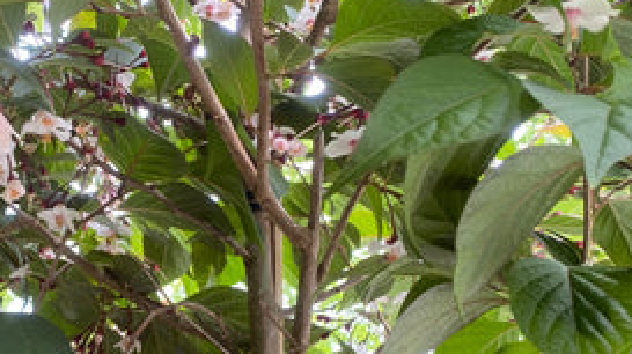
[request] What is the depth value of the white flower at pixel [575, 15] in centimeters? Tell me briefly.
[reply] The camera sees the white flower at pixel [575, 15] at a depth of 87.2 centimetres.
